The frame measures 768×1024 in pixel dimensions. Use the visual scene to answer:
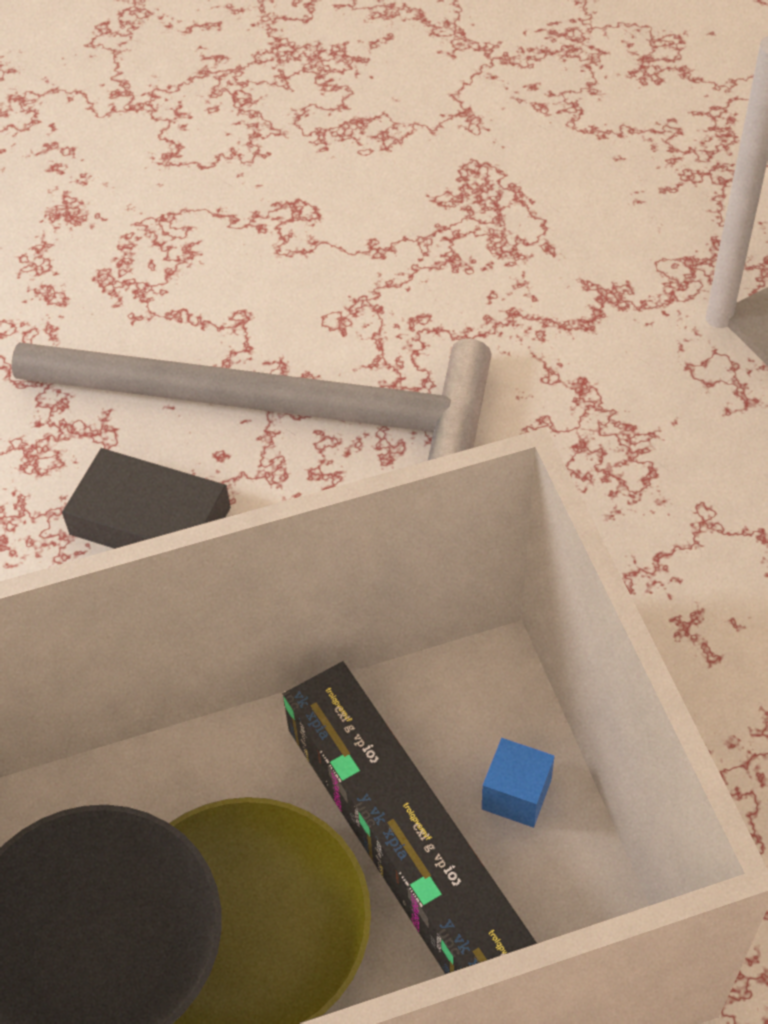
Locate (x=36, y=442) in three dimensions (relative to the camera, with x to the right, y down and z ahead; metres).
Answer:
(-0.226, -0.045, 1.024)

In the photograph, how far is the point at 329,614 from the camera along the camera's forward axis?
0.858m

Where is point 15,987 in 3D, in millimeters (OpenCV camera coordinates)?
(-178, 230, 762)

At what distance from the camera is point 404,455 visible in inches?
39.71

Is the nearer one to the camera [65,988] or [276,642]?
[65,988]

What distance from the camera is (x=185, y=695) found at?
2.875 ft

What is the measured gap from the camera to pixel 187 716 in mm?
895

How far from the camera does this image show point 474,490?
2.652ft

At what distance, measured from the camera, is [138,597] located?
0.788 meters

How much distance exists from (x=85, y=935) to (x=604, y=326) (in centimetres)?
53.0

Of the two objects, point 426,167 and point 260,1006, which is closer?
point 260,1006

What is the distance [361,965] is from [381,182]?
0.586 meters

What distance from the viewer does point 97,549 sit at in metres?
0.973

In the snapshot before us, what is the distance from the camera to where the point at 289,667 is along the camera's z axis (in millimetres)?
888

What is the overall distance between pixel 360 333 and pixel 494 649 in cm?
26.4

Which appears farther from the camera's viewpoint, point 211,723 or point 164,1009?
point 211,723

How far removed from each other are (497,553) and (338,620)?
9.5cm
